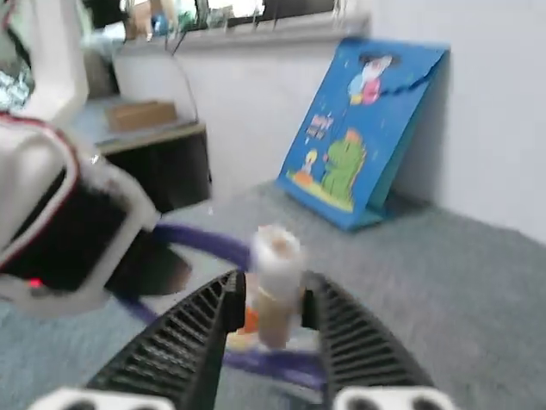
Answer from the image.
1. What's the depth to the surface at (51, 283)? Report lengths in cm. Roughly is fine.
That's 13 cm.
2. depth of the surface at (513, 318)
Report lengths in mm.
Depth: 348 mm.
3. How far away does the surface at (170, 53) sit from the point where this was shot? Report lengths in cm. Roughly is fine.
Its depth is about 125 cm.
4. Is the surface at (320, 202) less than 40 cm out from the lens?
No
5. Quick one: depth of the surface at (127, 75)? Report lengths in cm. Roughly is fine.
177 cm, roughly.
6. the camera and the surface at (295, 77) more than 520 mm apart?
Yes
